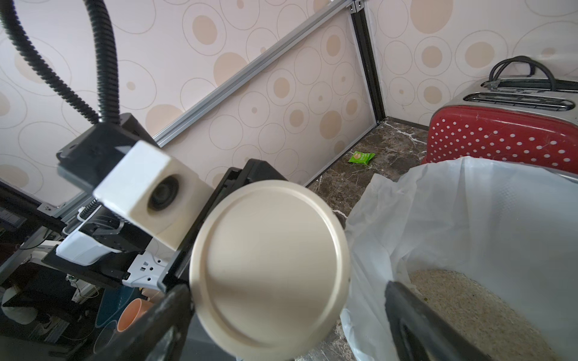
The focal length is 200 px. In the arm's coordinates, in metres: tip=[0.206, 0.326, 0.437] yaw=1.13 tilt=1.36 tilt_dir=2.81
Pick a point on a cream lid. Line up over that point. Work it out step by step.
Cream lid: pixel (268, 265)
Where the gripper would land: (289, 294)
Offset right in the image: about -0.007 m
Offset up in the image: about 0.010 m
Image right, in the arm's axes = (cos(yaw), sin(yaw)) = (cos(1.13), sin(1.13)) = (0.427, 0.904)
Image up, in the arm's axes = (-sin(yaw), cos(yaw)) = (-0.904, 0.427)
Move = offset right * image right + offset up * image up = -0.007 * (0.427, 0.904) + 0.010 * (-0.904, 0.427) = (-0.012, -0.002) m
Goal = tip + move = (0.206, 0.326) + (-0.012, -0.002) = (0.194, 0.324) m
Length of the move = sqrt((-0.012)^2 + (-0.002)^2) = 0.012 m
Lined up before the move (within 0.02 m)? 0.012 < 0.02, so yes
